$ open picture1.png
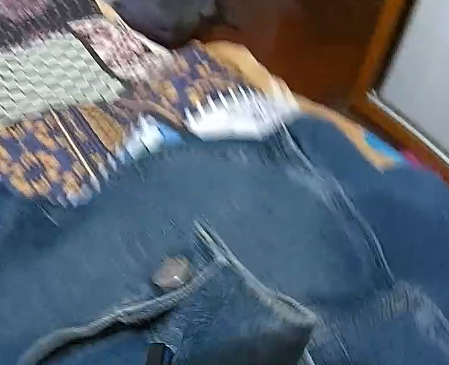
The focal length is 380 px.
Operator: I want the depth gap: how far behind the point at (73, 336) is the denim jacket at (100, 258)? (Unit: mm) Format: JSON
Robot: {"value_mm": 43}
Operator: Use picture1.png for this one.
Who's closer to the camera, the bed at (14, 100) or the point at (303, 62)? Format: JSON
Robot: {"value": "bed at (14, 100)"}
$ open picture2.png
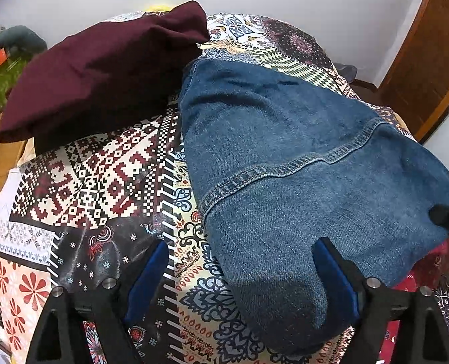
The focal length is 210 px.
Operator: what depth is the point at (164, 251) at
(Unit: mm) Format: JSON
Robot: {"value_mm": 103}
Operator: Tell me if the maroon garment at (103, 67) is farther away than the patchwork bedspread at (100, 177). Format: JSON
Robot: {"value": false}
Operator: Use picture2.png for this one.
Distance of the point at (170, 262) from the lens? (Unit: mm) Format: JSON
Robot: {"value_mm": 154}
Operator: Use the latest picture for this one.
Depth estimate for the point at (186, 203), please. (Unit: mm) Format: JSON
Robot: {"value_mm": 188}
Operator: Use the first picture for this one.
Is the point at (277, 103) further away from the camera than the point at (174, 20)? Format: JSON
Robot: {"value": false}
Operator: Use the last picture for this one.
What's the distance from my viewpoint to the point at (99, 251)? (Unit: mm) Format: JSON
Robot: {"value_mm": 159}
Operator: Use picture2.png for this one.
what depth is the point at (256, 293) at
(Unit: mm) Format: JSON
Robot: {"value_mm": 109}
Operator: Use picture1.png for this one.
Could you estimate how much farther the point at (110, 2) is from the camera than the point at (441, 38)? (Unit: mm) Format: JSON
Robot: {"value_mm": 537}
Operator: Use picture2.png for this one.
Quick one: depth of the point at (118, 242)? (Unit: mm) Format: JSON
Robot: {"value_mm": 166}
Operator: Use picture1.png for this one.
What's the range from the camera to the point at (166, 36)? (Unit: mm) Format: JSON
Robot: {"value_mm": 1306}
